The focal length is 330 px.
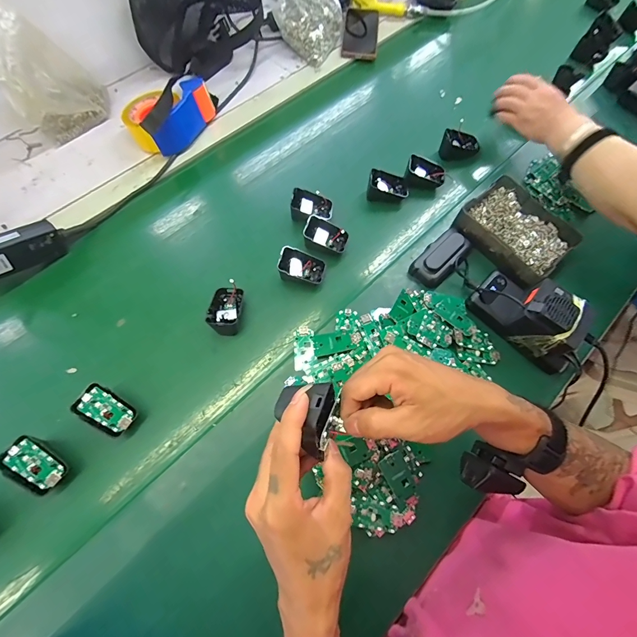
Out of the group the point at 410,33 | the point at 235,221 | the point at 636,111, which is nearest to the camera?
the point at 235,221

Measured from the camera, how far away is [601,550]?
0.250 m

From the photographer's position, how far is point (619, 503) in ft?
0.962

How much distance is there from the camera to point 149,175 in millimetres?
602

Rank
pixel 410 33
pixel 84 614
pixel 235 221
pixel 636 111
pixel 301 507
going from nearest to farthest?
pixel 301 507, pixel 84 614, pixel 235 221, pixel 636 111, pixel 410 33

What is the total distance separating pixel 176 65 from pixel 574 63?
855mm

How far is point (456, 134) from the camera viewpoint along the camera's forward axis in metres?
0.601

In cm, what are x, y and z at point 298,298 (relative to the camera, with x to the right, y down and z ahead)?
(-3.1, -3.1, 51.5)

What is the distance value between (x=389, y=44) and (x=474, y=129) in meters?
0.287

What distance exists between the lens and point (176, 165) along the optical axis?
24.75 inches

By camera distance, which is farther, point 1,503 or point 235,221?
point 235,221

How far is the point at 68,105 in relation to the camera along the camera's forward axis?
0.590 metres

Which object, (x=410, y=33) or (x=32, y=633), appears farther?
(x=410, y=33)

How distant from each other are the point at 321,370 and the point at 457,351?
0.194 metres

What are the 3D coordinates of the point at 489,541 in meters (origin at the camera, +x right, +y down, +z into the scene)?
(0.180, 0.234, 0.351)

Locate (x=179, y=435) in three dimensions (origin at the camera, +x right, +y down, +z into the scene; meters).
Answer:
(-0.180, 0.152, 0.433)

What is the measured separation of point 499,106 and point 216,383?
0.649 metres

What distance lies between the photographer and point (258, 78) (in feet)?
2.353

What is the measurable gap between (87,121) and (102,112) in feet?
0.112

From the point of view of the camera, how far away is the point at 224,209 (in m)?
0.570

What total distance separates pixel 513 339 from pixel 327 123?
523 millimetres

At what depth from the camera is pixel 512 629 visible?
23.8 cm

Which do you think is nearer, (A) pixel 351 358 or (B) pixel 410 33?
(A) pixel 351 358
